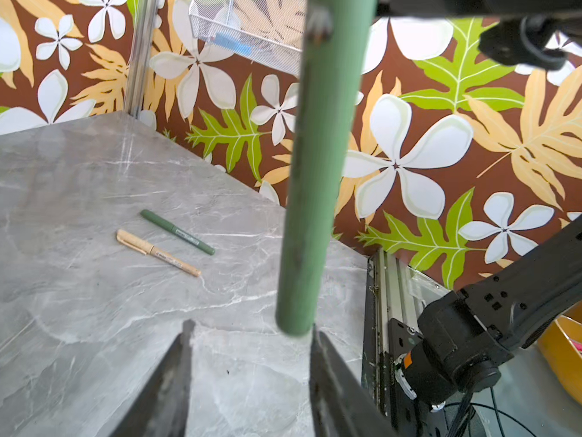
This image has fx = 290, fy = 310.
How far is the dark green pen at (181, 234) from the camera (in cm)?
48.0
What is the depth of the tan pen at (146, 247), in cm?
42.9
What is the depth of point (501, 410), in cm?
44.1
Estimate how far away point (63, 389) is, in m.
0.274
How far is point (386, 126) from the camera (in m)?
0.593
